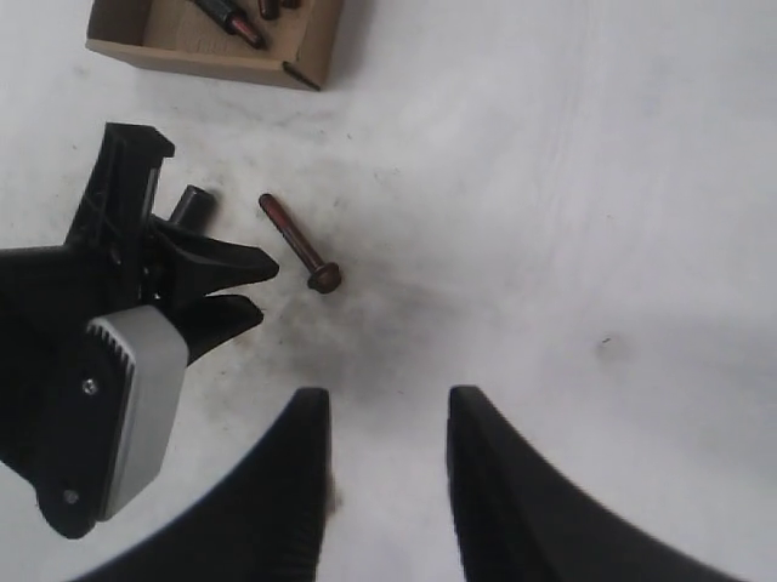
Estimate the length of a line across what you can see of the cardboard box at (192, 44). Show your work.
Real size: about 15.6 cm
Edge pixels: (86, 44), (332, 44)
Size in pixels = 332 - 86 = 246 px
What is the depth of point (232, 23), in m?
0.37
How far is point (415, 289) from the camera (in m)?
0.33
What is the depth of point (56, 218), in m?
0.42
